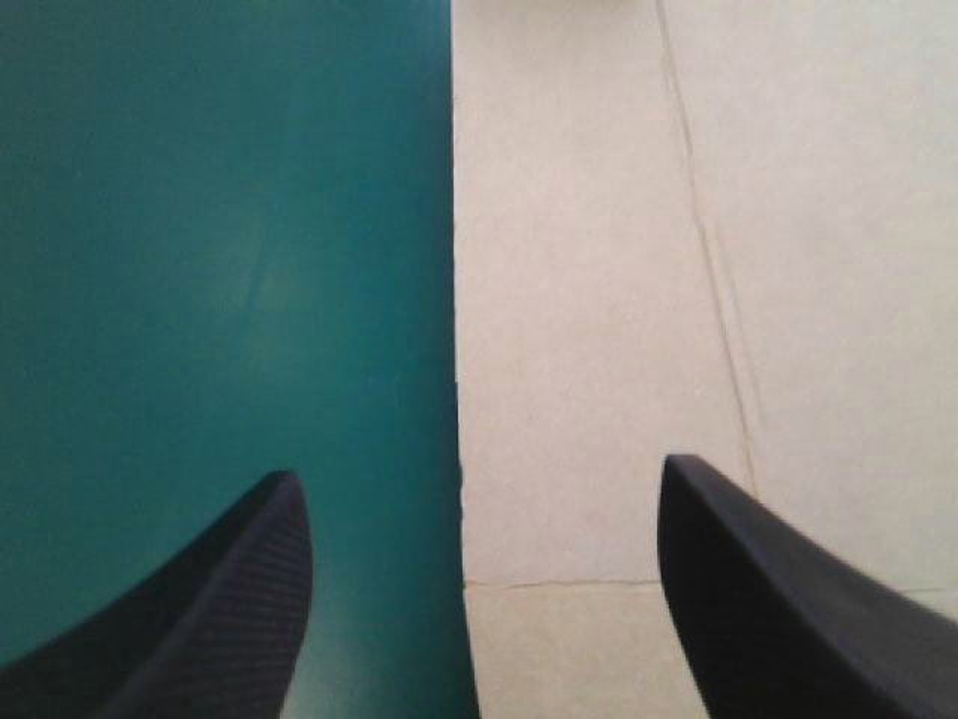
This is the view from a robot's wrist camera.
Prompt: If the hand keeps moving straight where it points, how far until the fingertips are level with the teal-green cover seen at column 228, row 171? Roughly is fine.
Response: Around 24cm

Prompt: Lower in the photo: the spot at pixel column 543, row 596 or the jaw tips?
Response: The spot at pixel column 543, row 596

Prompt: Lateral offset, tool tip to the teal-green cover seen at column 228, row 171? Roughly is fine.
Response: 11cm left

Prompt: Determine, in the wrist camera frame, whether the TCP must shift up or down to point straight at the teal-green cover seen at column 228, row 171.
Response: Up

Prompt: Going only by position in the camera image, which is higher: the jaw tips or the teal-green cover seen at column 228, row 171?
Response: The teal-green cover seen at column 228, row 171

